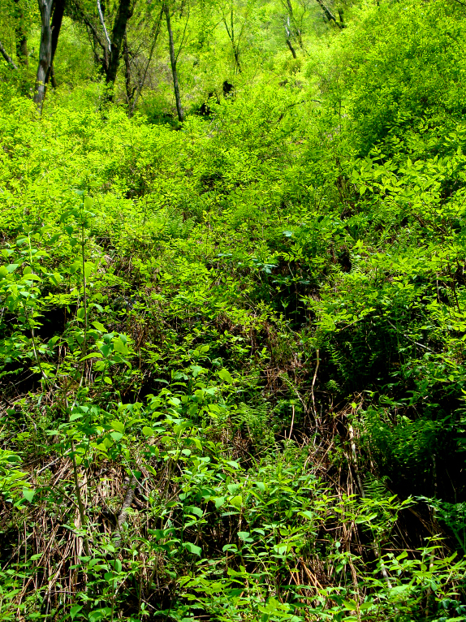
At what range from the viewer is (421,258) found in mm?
3388

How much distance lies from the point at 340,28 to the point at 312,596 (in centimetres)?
2105

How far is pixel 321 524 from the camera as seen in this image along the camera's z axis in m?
2.81

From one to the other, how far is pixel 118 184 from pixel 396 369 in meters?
5.08

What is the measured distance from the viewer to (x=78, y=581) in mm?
2718

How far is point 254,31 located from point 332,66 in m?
10.2

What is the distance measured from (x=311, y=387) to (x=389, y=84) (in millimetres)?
5160

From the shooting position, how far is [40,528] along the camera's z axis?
2942 millimetres

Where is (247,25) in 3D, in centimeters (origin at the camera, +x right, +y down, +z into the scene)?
(59, -1176, 1800)

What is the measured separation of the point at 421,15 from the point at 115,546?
31.3 feet

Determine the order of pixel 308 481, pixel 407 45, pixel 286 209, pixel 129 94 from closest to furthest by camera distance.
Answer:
1. pixel 308 481
2. pixel 286 209
3. pixel 407 45
4. pixel 129 94

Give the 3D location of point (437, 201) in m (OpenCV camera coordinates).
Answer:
(1.84, -0.98, 3.92)

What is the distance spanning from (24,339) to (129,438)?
1.11 metres

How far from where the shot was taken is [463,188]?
3910 mm

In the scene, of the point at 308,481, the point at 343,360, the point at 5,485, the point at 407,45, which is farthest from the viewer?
the point at 407,45

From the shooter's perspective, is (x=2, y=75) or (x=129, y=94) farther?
(x=129, y=94)

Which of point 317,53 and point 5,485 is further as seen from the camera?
point 317,53

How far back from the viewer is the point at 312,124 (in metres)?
7.64

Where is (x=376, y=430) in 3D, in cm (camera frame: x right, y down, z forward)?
(99, 82, 303)

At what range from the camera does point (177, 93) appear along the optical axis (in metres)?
15.1

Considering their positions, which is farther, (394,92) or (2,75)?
(2,75)

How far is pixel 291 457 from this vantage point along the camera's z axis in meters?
3.18

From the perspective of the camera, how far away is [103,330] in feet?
7.64
